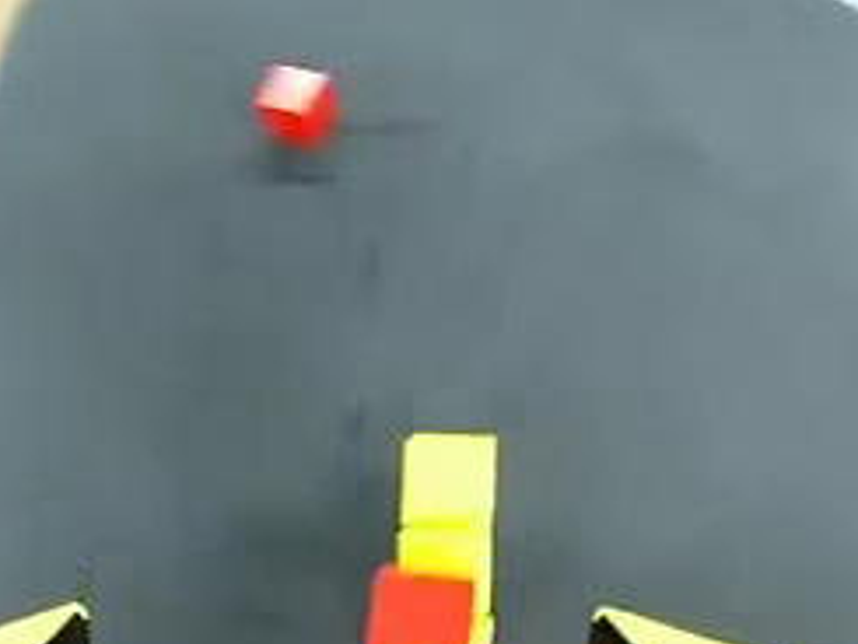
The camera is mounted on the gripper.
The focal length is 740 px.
From the viewpoint of this photo, the red cube @ (421, 614) is twenty-one centimetres away.
From the viewpoint of this photo, the yellow cube @ (446, 463) is twenty-five centimetres away.
Side to side, the width of the yellow cube @ (446, 463) is about three centimetres.
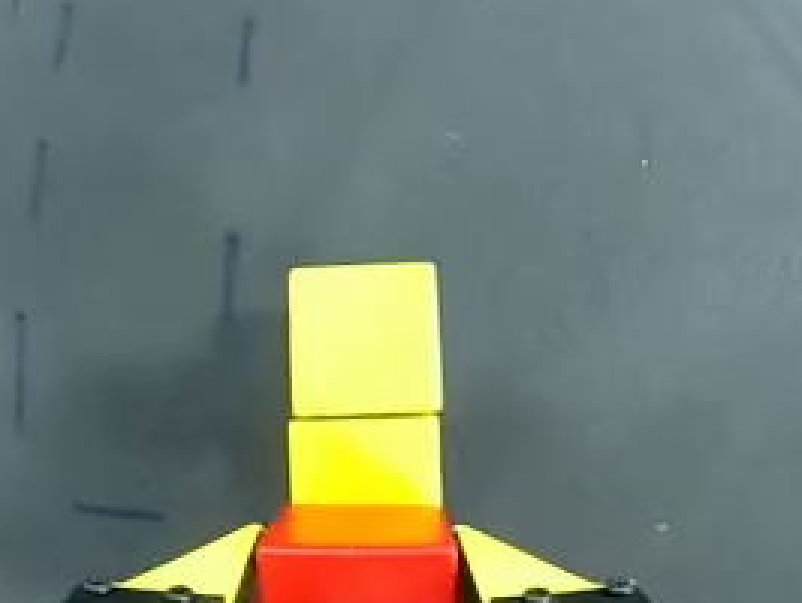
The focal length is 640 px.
From the viewpoint of this photo, the yellow cube @ (363, 318) is thirteen centimetres away.
